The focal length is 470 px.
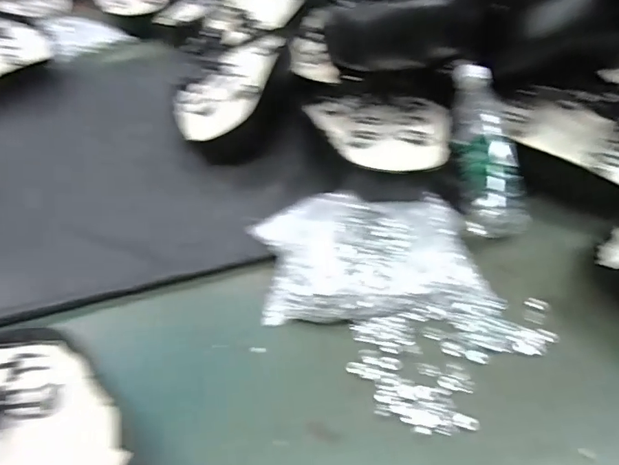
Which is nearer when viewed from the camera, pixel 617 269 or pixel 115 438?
pixel 115 438

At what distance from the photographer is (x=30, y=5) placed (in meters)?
1.309

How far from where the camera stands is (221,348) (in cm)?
50.1

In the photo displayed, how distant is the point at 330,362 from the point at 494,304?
0.197m

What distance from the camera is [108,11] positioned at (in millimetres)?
1144

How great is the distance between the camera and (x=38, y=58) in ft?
3.053

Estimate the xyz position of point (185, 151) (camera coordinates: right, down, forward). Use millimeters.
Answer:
(-202, -131, 771)

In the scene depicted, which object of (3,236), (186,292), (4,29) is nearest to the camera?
(186,292)

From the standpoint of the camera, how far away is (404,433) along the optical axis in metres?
0.428

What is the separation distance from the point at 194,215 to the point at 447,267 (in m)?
0.360

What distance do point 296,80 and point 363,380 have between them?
1.573 feet

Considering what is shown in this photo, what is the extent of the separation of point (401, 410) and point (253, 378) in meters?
0.147

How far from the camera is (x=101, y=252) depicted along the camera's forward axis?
0.644m

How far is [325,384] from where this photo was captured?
18.34 inches

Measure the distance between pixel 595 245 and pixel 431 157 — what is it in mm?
218

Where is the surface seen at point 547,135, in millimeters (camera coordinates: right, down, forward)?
(343, -140, 681)

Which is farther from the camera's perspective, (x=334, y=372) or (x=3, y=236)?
(x=3, y=236)

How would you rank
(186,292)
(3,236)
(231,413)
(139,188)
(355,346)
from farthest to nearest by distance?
(139,188) > (3,236) > (186,292) > (355,346) > (231,413)

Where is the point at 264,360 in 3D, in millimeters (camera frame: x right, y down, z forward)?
(-47, 133, 493)

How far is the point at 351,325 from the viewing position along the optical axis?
20.41 inches

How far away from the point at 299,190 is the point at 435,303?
25.0 cm

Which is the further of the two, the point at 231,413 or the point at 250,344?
the point at 250,344

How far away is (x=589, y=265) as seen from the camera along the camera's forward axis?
52.7 cm
